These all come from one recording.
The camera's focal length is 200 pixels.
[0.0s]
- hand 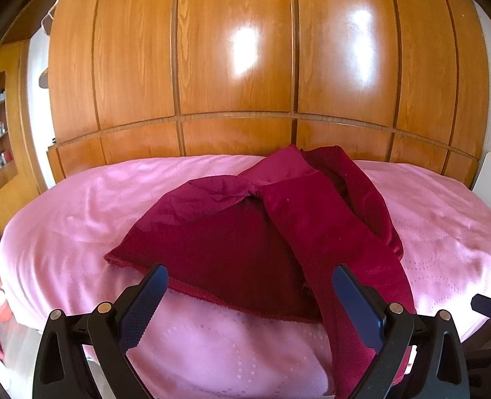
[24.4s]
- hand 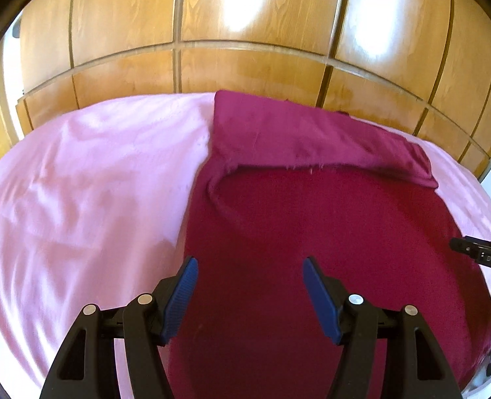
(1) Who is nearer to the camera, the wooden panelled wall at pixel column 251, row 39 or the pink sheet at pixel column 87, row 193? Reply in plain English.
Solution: The pink sheet is closer.
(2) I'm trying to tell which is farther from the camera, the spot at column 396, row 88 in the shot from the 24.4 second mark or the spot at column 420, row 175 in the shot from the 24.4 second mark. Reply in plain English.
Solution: That's the spot at column 396, row 88 in the shot from the 24.4 second mark.
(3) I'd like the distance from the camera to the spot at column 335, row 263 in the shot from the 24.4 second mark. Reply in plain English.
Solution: Roughly 142 mm.
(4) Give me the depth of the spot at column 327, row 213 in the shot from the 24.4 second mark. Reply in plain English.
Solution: The depth is 175 mm.
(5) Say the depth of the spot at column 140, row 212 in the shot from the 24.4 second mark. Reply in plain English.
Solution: Maybe 174 mm.
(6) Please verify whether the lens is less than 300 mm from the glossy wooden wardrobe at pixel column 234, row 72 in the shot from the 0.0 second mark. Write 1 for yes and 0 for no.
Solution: 0
